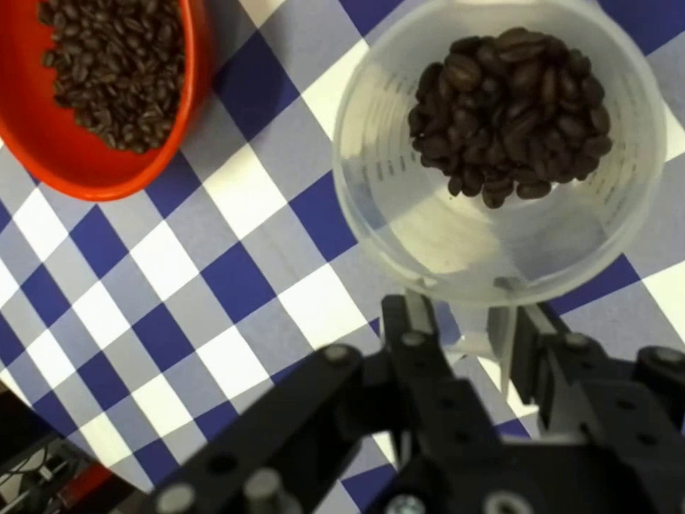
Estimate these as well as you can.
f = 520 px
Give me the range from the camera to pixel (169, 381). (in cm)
38.3

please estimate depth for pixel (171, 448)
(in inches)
16.0

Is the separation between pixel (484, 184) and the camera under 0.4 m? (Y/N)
Y.

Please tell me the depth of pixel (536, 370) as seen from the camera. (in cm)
12.7

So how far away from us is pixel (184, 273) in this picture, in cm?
34.3

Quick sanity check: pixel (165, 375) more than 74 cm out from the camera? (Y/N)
N.

